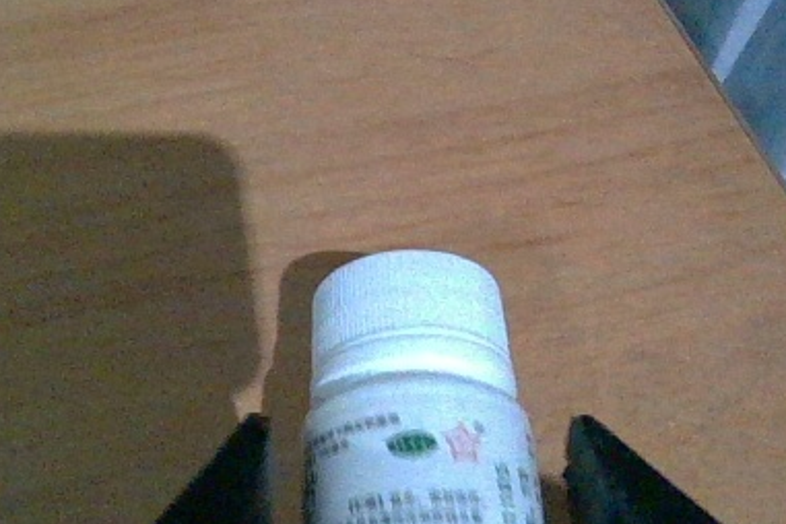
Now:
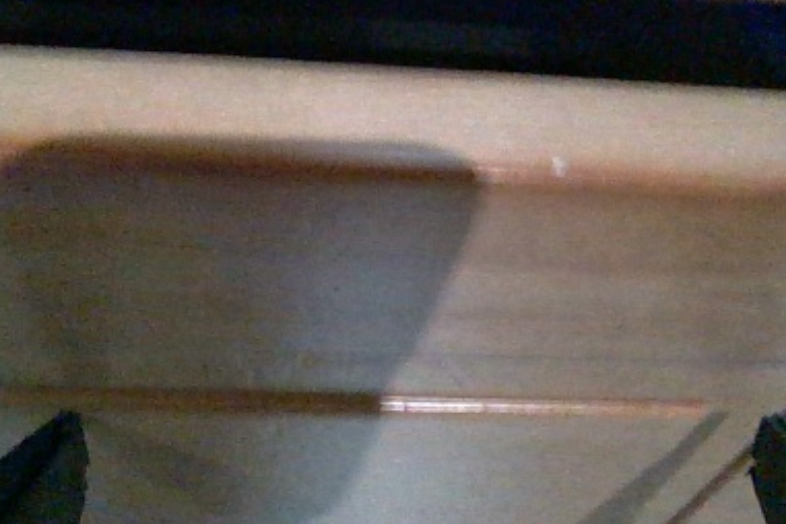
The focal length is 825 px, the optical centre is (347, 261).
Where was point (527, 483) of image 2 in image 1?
out of view
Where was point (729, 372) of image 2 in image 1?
out of view
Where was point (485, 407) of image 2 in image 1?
out of view
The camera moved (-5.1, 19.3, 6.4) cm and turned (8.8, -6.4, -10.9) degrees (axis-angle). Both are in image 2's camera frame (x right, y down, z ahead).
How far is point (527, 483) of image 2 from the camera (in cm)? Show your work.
In image 1: out of view, so can't triangulate
Depth ≈ 12.3 cm
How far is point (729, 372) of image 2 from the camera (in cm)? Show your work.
In image 1: out of view, so can't triangulate
Depth ≈ 10.1 cm
